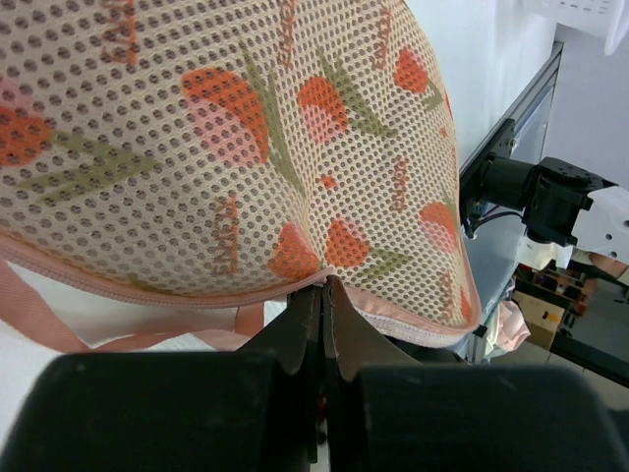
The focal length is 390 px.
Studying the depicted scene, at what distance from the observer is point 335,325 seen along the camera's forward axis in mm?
94

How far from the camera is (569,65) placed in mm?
651

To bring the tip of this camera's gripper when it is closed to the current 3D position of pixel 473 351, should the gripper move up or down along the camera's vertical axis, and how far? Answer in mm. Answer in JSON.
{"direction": "down", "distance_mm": 262}

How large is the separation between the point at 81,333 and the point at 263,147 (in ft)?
0.437

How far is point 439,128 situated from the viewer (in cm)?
17.9

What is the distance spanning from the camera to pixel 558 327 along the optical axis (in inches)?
143.17

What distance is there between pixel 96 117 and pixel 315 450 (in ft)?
0.304

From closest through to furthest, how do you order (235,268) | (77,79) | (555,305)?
(77,79), (235,268), (555,305)

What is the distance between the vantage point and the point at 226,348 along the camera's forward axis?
26.1cm

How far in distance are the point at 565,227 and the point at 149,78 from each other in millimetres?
467

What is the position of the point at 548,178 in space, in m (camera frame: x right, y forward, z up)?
(0.269, 0.446, 0.068)

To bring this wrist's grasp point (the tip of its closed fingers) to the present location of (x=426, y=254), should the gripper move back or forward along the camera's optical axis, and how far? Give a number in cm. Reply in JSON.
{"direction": "forward", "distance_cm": 2.2}

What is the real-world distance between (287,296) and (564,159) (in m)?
0.841

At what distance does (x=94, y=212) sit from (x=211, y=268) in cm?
3.3

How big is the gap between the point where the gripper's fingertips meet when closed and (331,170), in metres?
0.045

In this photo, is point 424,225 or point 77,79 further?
point 424,225

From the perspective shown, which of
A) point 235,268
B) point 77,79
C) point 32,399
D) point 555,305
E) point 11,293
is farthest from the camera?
point 555,305

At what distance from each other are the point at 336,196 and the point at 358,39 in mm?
61

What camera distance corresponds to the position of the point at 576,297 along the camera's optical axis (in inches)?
172.92

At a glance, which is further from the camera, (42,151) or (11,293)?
(11,293)

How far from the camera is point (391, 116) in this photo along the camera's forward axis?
0.534 feet

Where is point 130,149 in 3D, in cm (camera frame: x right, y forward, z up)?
(-4.8, 9.7, 2.2)

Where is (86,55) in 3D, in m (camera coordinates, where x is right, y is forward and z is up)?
(-0.055, 0.090, 0.043)

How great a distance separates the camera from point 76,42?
89 mm

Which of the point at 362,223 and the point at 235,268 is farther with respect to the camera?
the point at 362,223

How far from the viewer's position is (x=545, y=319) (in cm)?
365.9

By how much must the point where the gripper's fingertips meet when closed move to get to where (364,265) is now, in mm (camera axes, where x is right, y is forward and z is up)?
(18, 11, 7)
